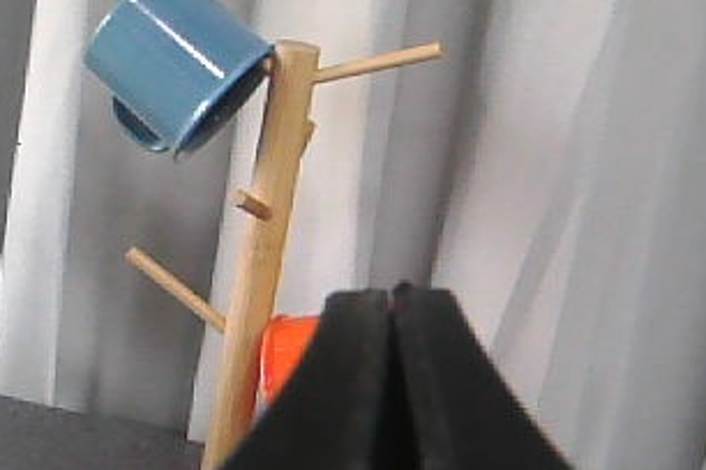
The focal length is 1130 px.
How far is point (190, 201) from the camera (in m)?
0.719
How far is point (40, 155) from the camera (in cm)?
69.2
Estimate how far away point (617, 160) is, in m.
0.635
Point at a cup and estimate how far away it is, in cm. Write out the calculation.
Pixel: (176, 61)
Edges: (106, 15), (231, 114)
Span in pixels = √((231 - 106)² + (114 - 15)²) = 159 px
Physical span ≈ 7.6 cm
Distance = focal length × physical span / span in pixels = 1130 × 7.6 / 159 = 54.0 cm
